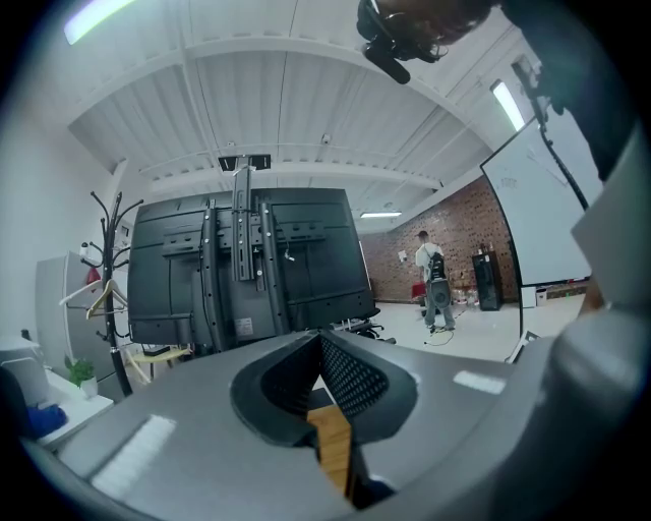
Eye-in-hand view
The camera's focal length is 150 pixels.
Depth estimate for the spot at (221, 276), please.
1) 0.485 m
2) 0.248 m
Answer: 1
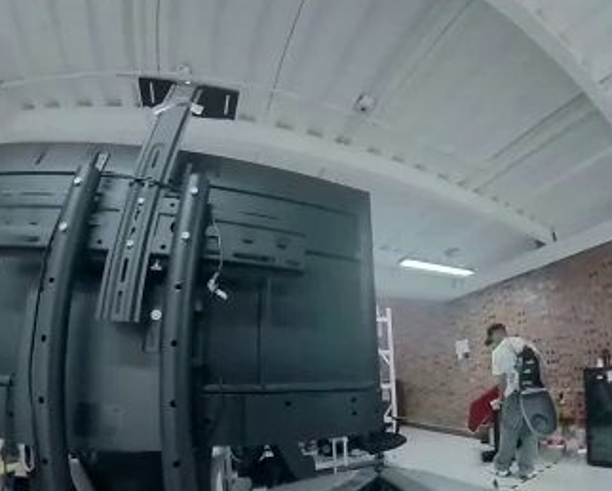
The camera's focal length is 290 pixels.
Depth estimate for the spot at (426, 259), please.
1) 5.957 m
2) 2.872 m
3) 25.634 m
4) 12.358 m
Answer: 2
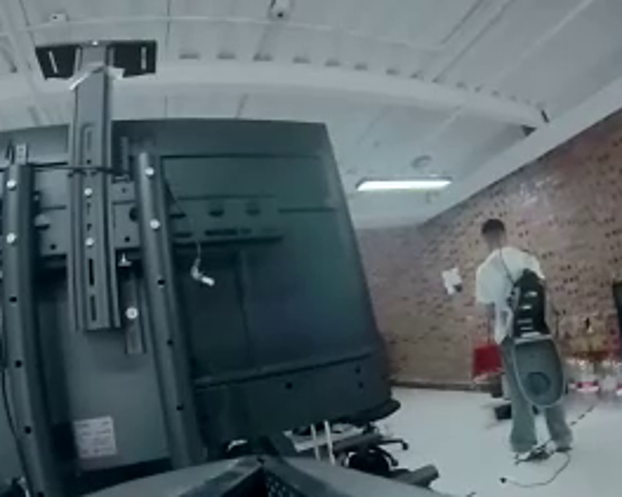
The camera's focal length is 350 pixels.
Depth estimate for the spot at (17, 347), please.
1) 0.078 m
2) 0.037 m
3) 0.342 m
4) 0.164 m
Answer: 3
